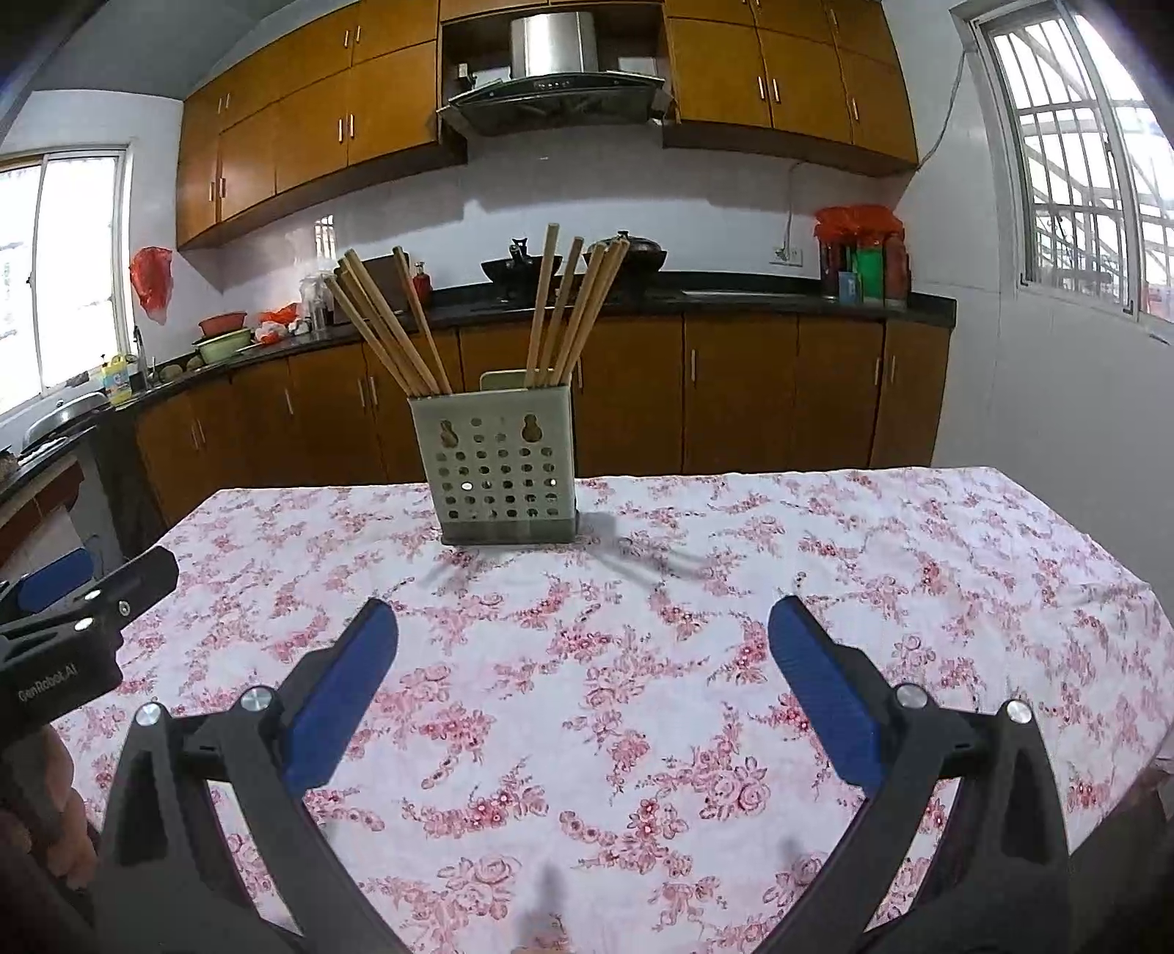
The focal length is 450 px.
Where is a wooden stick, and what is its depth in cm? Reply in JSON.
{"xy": [532, 362], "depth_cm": 31.7}
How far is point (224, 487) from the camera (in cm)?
146.7
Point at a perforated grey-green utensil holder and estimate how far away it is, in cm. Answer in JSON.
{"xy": [499, 445], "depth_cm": 35.7}
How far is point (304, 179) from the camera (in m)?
1.305
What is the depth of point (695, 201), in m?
1.665
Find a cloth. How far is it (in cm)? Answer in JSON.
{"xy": [585, 756], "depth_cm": 20.4}
